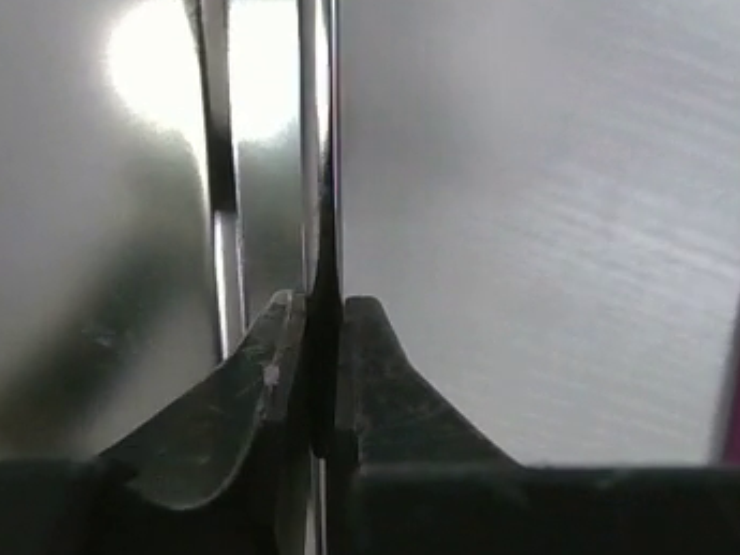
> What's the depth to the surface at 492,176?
169 mm
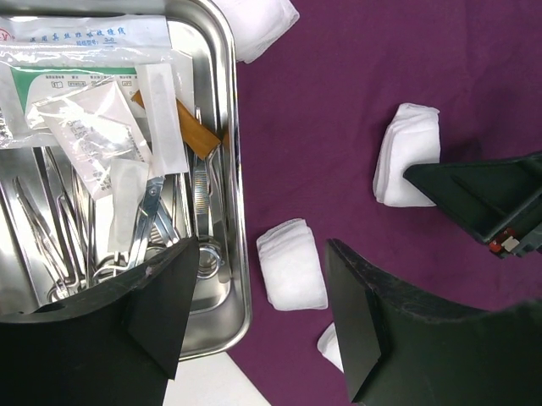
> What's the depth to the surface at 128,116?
205 mm
